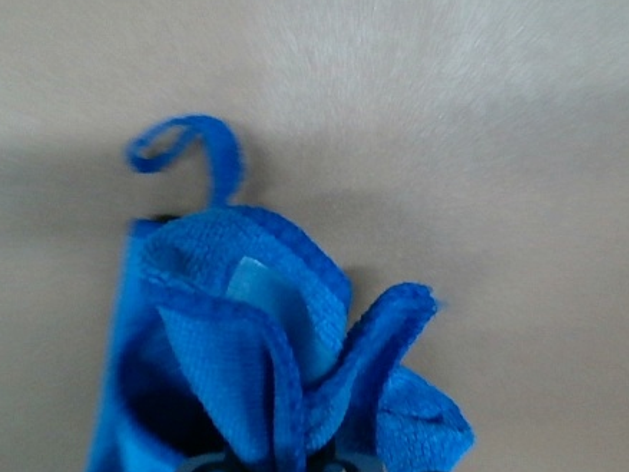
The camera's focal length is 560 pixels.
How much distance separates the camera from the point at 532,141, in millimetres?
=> 166 millimetres
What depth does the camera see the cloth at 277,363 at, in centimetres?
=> 12 centimetres
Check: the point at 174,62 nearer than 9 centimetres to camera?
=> no
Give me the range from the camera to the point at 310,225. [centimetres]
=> 17 centimetres
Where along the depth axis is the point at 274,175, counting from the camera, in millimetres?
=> 164 millimetres
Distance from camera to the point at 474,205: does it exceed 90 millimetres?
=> yes
